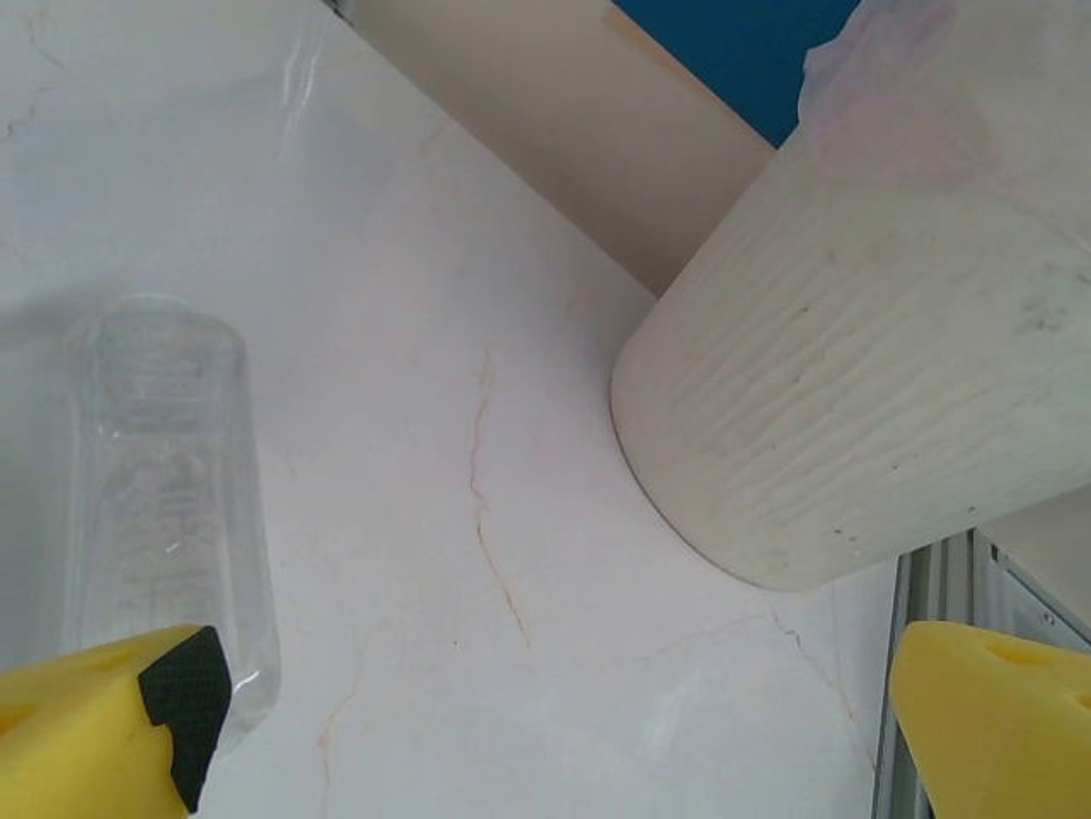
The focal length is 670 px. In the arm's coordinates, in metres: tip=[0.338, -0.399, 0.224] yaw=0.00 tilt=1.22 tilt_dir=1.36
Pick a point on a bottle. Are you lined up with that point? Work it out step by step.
Bottle: pixel (164, 516)
Spot straight below the gripper: below the picture
Gap right in the picture ~ -0.072 m
Gap up in the picture ~ 0.111 m
Picture right, in the arm's axes = (cos(yaw), sin(yaw)) = (cos(0.00), sin(0.00)) = (1.000, 0.000)
Picture up, in the arm's axes = (-sin(yaw), cos(yaw)) = (0.000, 1.000)
Move = gap right * picture right + gap up * picture up = -0.072 * (1.000, 0.000) + 0.111 * (0.000, 1.000) = (-0.072, 0.111) m
New position = tip + move = (0.338, -0.399) + (-0.072, 0.111) = (0.266, -0.288) m
Length of the move = sqrt((-0.072)**2 + 0.111**2) = 0.132 m
Lined up (within 0.02 m)? 0.132 >= 0.02, so no
